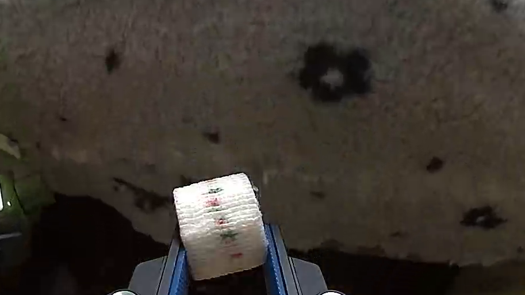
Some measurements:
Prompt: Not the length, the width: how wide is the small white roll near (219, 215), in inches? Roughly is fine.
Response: 1 in

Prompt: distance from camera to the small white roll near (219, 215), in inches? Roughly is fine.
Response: 4 in

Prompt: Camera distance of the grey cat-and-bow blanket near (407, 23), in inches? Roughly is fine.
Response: 4 in

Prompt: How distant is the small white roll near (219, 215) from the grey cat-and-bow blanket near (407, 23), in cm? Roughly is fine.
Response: 10 cm

